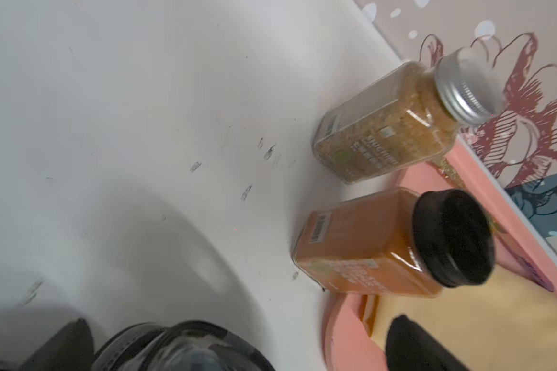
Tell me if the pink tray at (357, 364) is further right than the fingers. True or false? True.
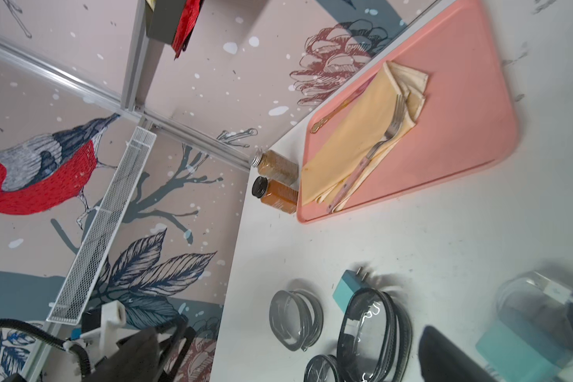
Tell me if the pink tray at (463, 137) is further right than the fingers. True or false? True.
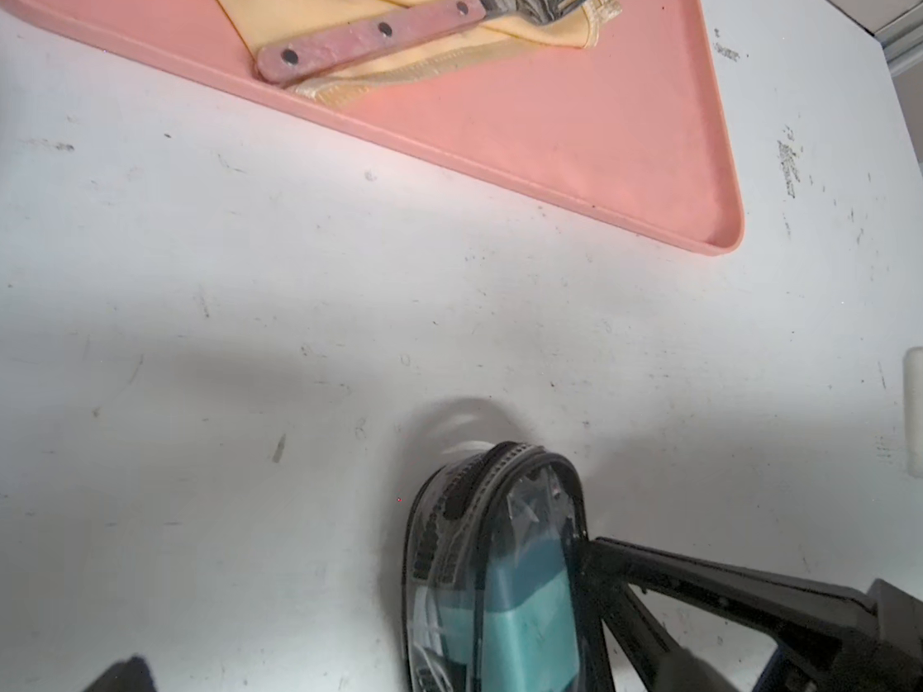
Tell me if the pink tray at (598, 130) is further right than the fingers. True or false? True.
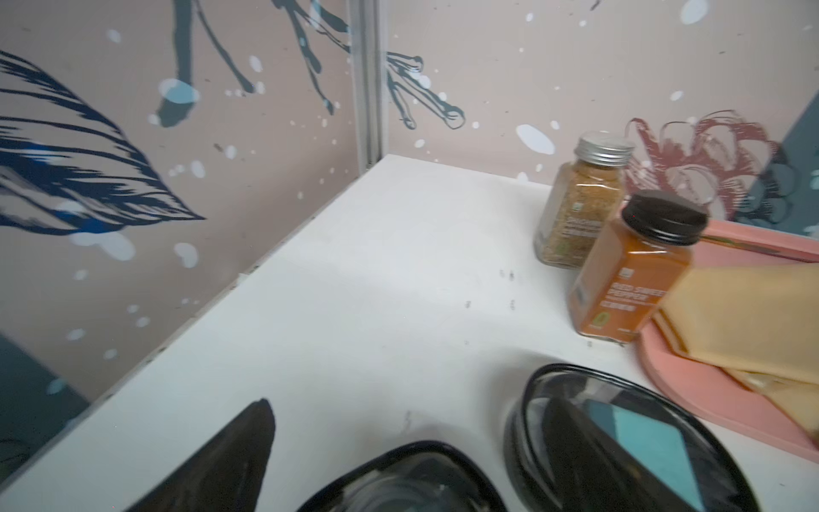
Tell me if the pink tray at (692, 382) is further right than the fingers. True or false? True.
